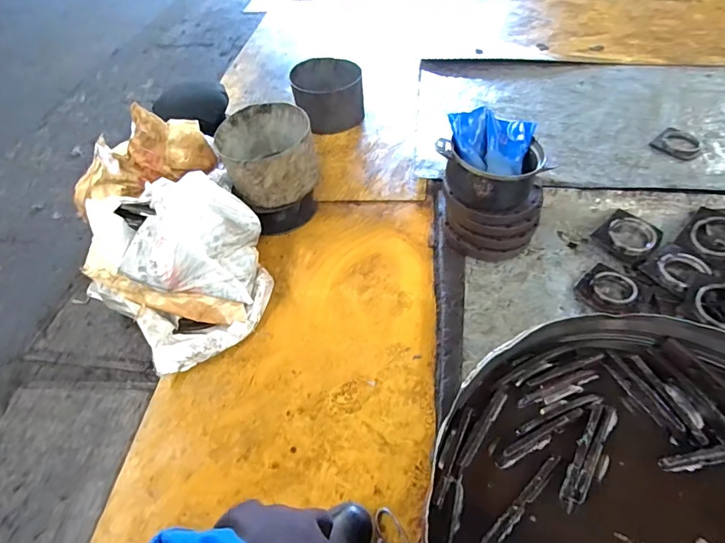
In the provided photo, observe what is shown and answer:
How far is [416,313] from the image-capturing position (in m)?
1.177

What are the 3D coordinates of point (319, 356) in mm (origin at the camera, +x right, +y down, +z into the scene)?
(-108, 213, 1105)

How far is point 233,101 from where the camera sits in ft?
6.475

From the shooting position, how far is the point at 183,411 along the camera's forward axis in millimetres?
1028

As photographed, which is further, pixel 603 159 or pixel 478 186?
pixel 603 159

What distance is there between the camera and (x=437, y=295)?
1190 mm

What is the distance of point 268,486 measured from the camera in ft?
2.992

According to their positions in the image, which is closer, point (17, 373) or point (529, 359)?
point (529, 359)

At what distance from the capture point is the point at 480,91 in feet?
6.177

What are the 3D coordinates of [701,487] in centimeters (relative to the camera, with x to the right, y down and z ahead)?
(41.4, 26.4, 54.0)

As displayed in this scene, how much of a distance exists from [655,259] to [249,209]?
114.5cm

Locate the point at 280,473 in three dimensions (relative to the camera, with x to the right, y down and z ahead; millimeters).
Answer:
(-172, 424, 927)

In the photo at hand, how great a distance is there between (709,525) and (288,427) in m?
0.743

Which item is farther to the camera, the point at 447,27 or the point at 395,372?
the point at 447,27

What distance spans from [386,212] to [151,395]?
857 mm

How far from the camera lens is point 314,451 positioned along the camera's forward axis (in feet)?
3.112

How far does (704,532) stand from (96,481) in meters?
1.053

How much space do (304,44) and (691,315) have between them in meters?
2.138

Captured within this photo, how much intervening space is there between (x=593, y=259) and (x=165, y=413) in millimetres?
1177

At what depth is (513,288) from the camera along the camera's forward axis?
1.179 metres

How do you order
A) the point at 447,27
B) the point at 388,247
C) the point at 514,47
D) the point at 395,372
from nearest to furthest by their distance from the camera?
the point at 395,372
the point at 388,247
the point at 514,47
the point at 447,27

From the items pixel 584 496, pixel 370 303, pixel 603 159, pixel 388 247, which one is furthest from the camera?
pixel 603 159

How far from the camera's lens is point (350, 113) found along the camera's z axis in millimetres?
1710
